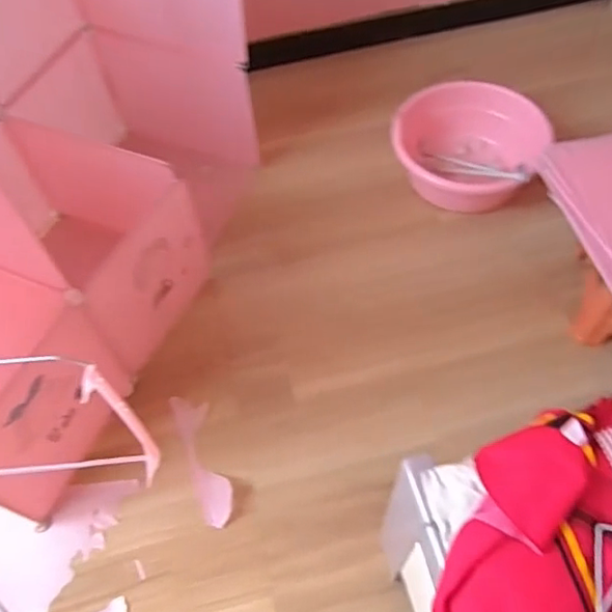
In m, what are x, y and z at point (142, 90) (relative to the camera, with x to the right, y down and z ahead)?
(-0.476, -0.628, 1.760)

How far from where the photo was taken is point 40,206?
1714 millimetres

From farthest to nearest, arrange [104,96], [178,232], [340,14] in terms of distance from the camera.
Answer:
[340,14] → [104,96] → [178,232]

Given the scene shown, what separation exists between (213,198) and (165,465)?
89.9 centimetres

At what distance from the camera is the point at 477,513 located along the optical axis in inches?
29.40

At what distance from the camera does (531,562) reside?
70.3 cm

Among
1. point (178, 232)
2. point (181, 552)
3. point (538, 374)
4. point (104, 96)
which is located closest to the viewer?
point (181, 552)

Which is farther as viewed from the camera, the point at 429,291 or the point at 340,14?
the point at 340,14

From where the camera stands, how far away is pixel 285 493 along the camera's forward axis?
1.28 metres

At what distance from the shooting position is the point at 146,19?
1.56m

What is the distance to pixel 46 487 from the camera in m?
1.23

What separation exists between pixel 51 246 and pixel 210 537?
1024mm

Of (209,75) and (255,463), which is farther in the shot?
(209,75)

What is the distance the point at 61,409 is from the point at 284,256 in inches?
29.87

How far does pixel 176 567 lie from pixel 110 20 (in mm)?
1351

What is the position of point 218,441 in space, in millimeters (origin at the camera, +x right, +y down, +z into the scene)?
(-193, 298, 1328)

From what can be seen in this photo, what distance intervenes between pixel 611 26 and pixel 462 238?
1.09 m

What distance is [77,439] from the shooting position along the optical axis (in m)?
1.25

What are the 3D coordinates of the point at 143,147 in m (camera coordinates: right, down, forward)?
(-0.506, -0.493, 1.880)

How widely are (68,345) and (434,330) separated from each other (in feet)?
3.19

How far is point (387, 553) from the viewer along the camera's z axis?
1.17 meters

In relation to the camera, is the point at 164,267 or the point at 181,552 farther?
the point at 164,267

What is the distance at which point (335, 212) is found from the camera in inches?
69.33
